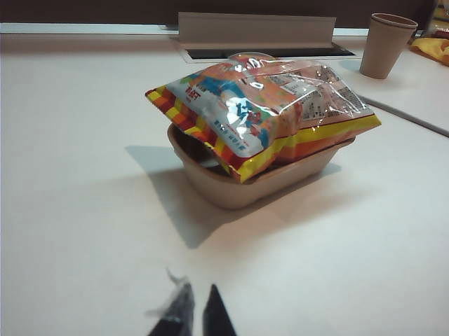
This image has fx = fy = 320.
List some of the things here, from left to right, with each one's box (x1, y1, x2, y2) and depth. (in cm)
orange snack bag: [145, 53, 380, 183]; 23.5 cm
brown paper cup: [360, 13, 417, 79]; 55.0 cm

